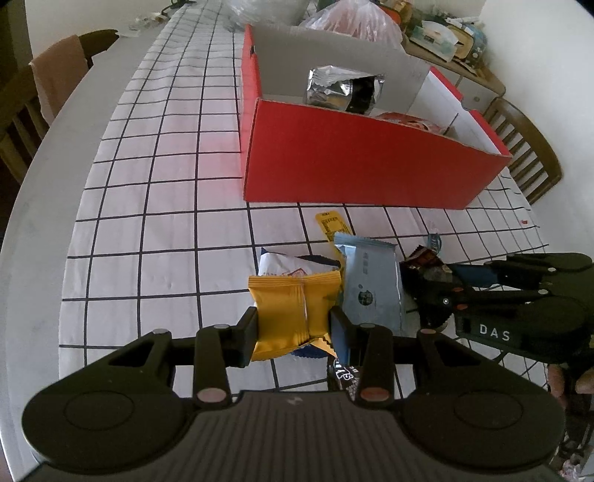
[request] Estimate depth: the grey-blue pouch @ <371, 281>.
1. 4.0 cm
2. 19.2 cm
3. 8.7 cm
[reply] 2
[request] I want to know how far the red box @ <356, 163> is from the camera.
1. 3.2 cm
2. 21.4 cm
3. 6.0 cm
4. 11.3 cm
[reply] 2
[request] How far is the grey-blue pouch @ <371, 281> away from the white wrapper @ <281, 263>?
1. 46.9 cm
2. 6.7 cm
3. 24.5 cm
4. 12.8 cm
[reply] 2
[request] Need to know the nearer one: the flat yellow sachet @ <330, 224> or the yellow snack packet @ <294, 311>.
1. the flat yellow sachet
2. the yellow snack packet
[reply] 2
